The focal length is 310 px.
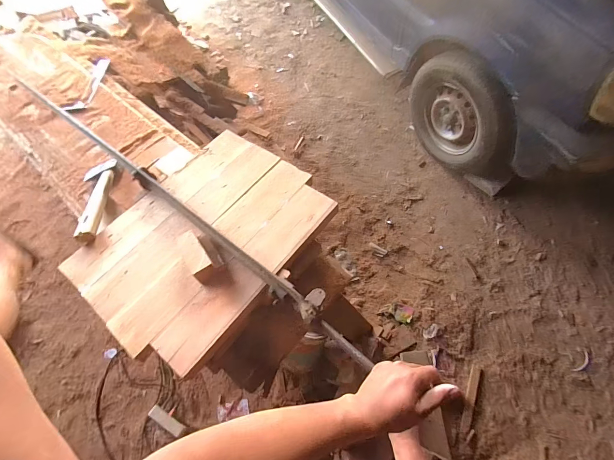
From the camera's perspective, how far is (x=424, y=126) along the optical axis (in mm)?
1836

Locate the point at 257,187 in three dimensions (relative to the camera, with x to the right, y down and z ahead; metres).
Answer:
(-0.132, -0.112, 0.813)

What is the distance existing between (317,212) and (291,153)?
138.4 cm

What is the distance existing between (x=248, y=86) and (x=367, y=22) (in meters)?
0.915

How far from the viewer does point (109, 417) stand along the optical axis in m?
1.299

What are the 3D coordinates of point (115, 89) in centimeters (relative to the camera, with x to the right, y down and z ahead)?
(-75.7, -55.6, 121.3)

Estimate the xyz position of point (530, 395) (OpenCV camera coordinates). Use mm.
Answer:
(969, 721, 1330)

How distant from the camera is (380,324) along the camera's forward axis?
1490mm

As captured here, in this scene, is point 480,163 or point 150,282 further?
point 480,163

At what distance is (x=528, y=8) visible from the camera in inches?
42.27

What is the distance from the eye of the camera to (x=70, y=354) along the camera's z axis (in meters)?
1.394

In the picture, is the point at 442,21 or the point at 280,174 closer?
the point at 280,174

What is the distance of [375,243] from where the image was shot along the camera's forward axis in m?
1.697

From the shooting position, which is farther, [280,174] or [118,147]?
[118,147]

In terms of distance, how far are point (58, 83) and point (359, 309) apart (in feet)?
5.376

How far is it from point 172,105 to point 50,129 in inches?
18.03

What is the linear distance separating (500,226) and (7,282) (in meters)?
1.998

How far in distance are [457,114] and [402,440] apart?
1571mm

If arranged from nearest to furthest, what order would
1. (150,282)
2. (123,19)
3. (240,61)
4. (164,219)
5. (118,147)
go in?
(150,282), (164,219), (118,147), (123,19), (240,61)

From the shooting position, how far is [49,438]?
429mm

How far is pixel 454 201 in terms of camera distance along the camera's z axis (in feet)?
5.865

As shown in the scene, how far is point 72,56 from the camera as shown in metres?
1.321

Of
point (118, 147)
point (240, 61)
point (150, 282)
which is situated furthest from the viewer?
point (240, 61)
